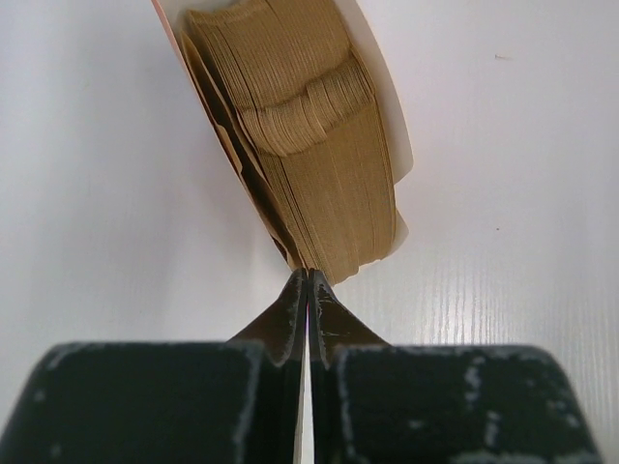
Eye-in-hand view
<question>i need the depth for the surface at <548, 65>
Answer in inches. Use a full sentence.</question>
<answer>From where the picture was taken, the surface at <548, 65> is about 9.7 inches away.</answer>
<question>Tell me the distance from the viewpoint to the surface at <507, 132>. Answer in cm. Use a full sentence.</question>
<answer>Relative to the camera, the surface at <507, 132> sits at a depth of 24.3 centimeters.</answer>
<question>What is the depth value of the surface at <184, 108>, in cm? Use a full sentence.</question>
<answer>Along the camera's viewing axis, the surface at <184, 108> is 24.4 centimeters out.</answer>
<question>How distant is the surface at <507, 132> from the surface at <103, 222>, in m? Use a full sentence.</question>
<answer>The surface at <103, 222> and the surface at <507, 132> sit about 0.267 meters from each other.</answer>
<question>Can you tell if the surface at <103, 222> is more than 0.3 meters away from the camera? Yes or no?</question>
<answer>no</answer>
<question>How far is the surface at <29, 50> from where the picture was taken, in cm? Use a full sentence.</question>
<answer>The surface at <29, 50> has a depth from the camera of 24.7 centimeters.</answer>
